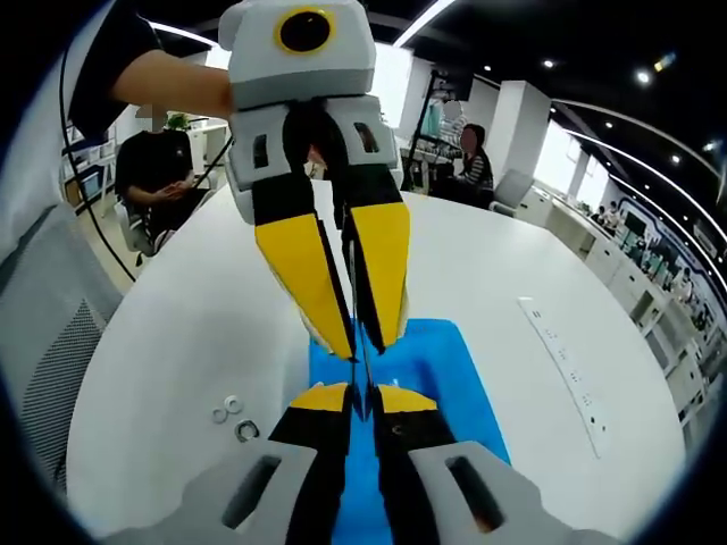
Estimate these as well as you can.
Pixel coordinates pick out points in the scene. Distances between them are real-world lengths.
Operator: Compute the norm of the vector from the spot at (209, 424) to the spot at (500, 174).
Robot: 420.8 cm
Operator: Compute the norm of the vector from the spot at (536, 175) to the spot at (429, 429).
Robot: 532.7 cm
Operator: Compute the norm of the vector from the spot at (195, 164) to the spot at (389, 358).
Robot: 367.3 cm
